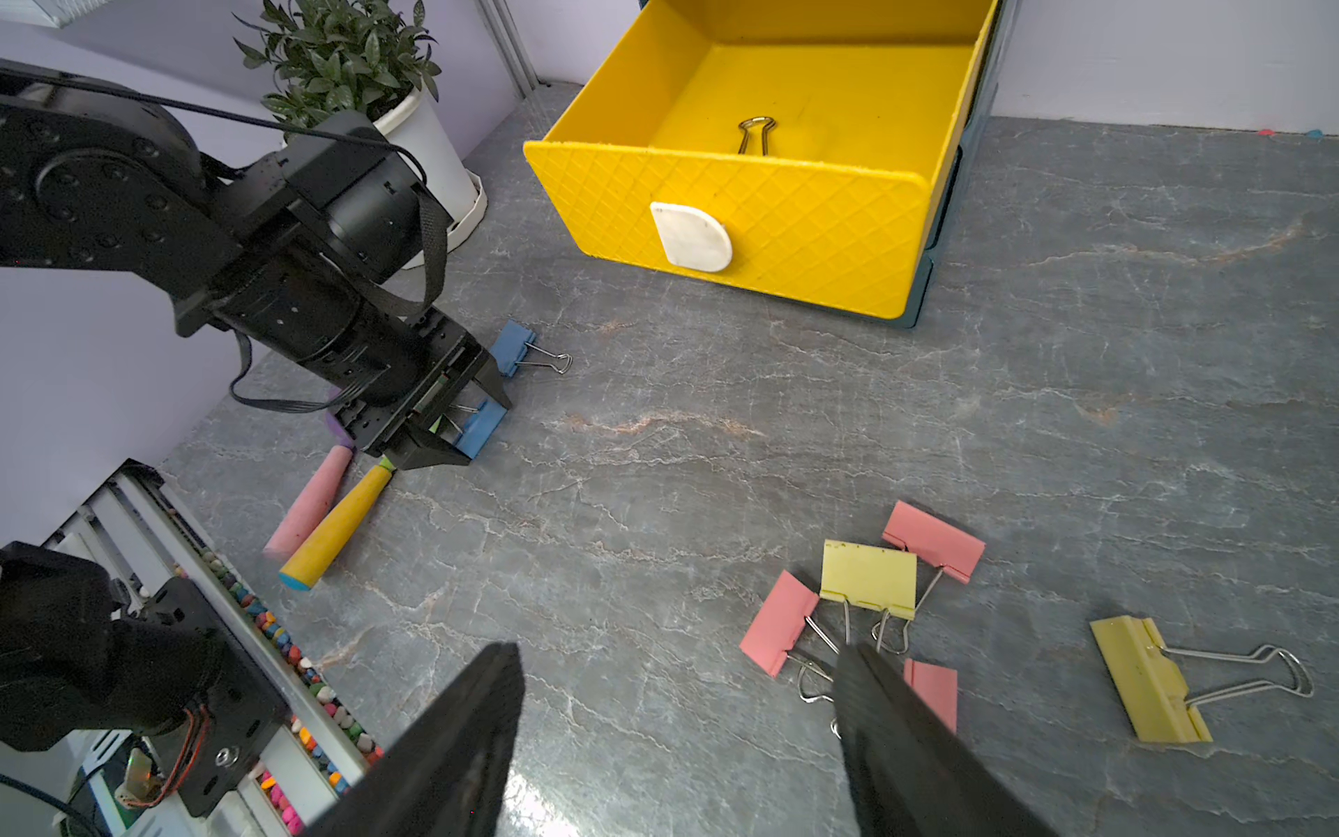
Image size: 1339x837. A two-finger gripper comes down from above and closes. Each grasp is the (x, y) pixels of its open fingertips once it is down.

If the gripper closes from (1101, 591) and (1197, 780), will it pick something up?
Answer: Yes

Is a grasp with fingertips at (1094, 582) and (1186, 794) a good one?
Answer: Yes

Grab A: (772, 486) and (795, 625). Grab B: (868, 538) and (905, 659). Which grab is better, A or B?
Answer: B

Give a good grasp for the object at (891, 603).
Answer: [[827, 525], [867, 682]]

